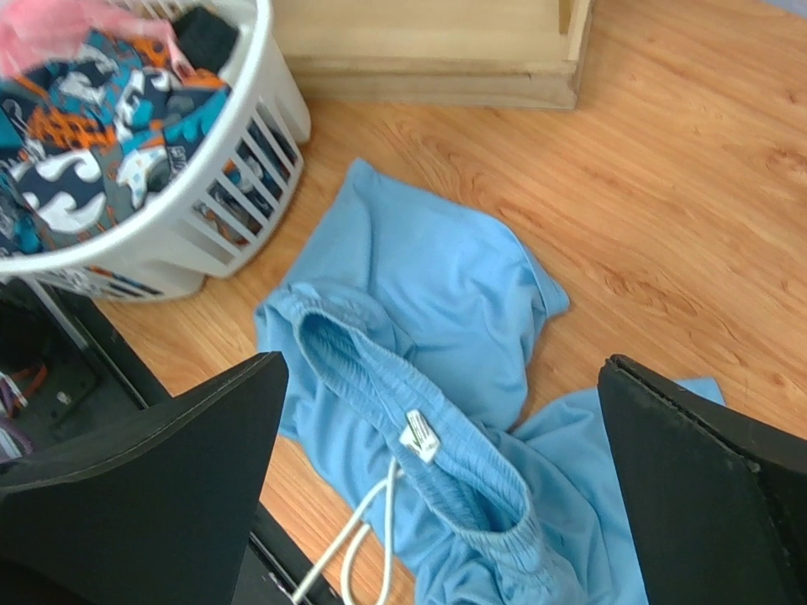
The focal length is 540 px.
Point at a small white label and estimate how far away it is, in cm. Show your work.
Location: (419, 439)
Endpoints: (407, 425), (438, 450)
Size in the image = sqrt((438 - 407)^2 + (450 - 425)^2) = 40 px
Real size ≈ 3.2 cm
Distance = focal length * real size / size in the image = 540 * 3.2 / 40 = 43.2 cm
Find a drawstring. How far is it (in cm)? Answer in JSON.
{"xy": [386, 486], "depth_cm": 45.6}
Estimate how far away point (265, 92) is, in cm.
49.0
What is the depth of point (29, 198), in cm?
54.0
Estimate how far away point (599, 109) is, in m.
0.556
